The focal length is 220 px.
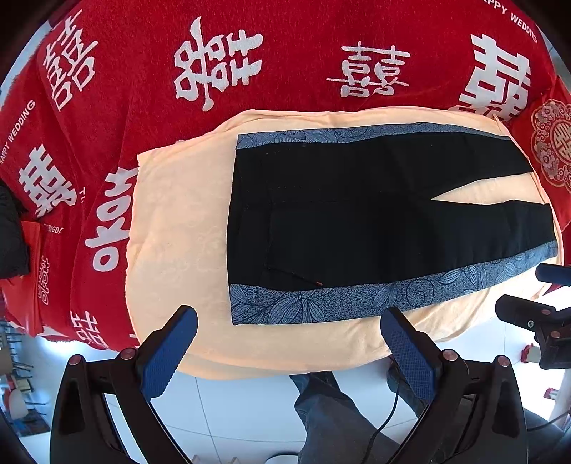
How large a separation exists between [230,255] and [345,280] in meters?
0.19

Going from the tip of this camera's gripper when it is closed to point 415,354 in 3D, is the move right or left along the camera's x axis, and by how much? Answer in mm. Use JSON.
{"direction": "right", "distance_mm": 52}

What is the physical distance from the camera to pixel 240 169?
399mm

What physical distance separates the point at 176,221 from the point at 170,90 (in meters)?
0.34

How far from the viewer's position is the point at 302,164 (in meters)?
0.37

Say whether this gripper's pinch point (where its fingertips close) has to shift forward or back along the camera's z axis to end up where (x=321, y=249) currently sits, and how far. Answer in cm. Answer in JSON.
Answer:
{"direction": "forward", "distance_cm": 19.6}

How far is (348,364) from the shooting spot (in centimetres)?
29.2

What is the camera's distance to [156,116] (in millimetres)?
434

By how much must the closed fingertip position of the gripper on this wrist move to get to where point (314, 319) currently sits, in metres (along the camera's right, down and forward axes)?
(0.040, 0.077, 0.175)

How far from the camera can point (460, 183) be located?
0.34 metres

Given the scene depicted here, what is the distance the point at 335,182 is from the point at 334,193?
0.02m

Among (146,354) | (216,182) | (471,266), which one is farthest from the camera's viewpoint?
(216,182)

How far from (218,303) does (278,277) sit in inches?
4.61

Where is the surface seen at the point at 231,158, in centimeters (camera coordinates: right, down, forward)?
(-11.7, -17.3, 42.5)

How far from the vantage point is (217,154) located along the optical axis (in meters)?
0.43

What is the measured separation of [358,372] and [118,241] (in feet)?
3.15

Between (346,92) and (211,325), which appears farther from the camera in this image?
(346,92)

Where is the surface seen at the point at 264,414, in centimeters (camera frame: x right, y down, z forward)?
(-10.1, 76.1, 74.8)

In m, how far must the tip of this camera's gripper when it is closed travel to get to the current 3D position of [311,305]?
0.19

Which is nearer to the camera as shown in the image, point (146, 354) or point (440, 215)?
point (146, 354)

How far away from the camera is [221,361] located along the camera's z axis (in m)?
0.31

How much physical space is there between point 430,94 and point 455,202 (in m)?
0.39

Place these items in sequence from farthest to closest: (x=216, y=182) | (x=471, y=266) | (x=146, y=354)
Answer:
(x=216, y=182), (x=471, y=266), (x=146, y=354)

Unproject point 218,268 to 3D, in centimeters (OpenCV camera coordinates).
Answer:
(-12.0, 4.7, 37.2)

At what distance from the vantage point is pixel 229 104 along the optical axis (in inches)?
17.99

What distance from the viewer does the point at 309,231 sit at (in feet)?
1.10

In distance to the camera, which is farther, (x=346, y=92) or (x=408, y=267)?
(x=346, y=92)
